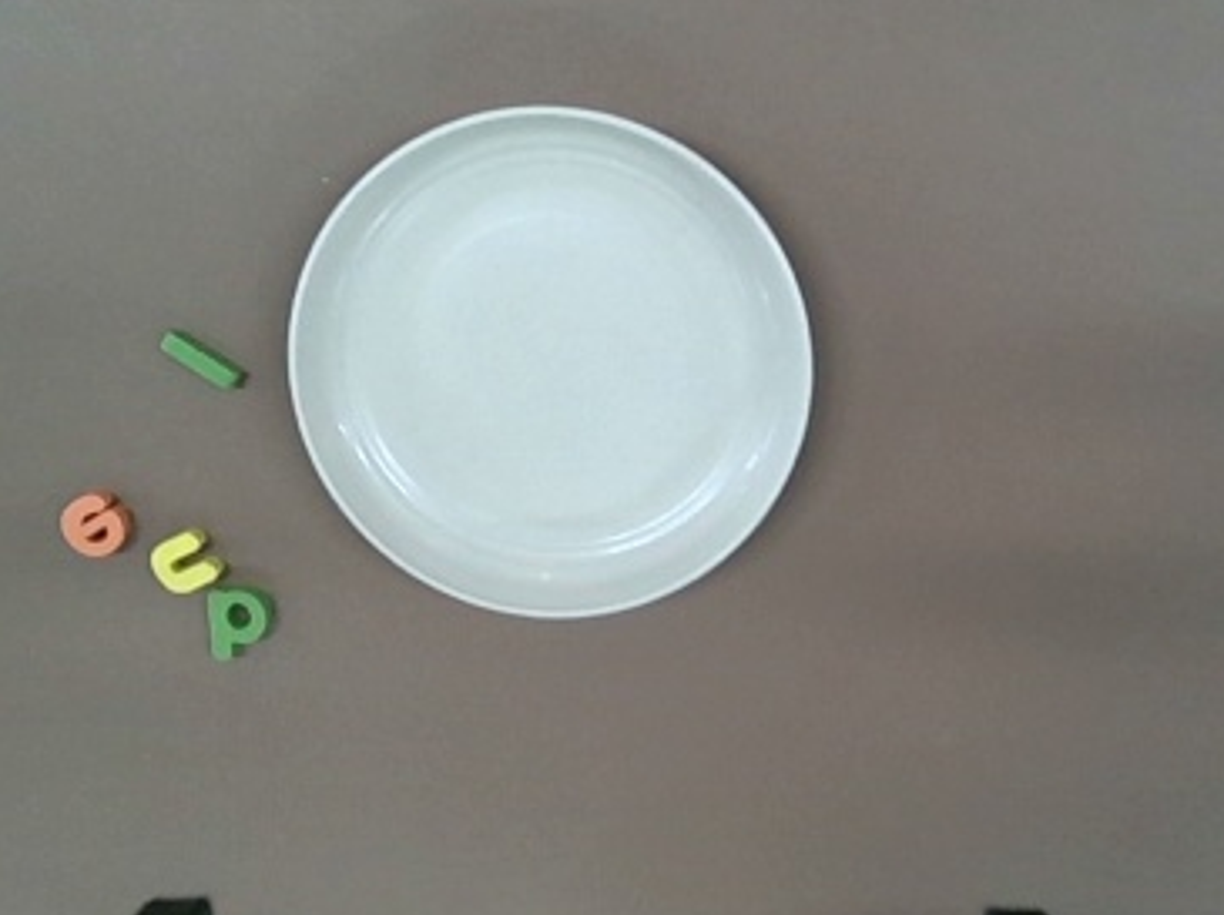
estimated width of the plate at pixel (548, 350) = 7.7 in.
the plate at pixel (548, 350) observed depth = 20.0 in.
